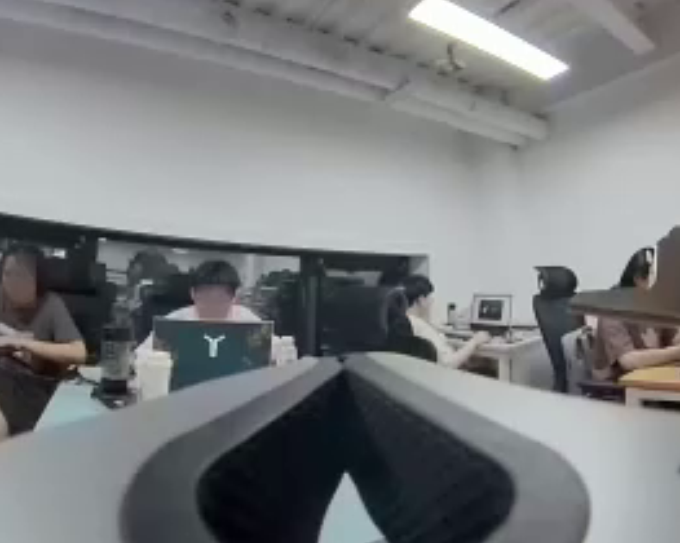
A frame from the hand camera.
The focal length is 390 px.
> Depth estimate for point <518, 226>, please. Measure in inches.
It's about 129.0 in away.
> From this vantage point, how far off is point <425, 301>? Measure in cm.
It's about 227.9 cm away.
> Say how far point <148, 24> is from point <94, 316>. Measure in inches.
63.3 in
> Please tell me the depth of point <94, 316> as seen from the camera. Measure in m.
Roughly 1.898 m from the viewpoint.
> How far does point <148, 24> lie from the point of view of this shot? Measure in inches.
Approximately 64.5 in.
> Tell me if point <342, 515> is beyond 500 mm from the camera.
yes
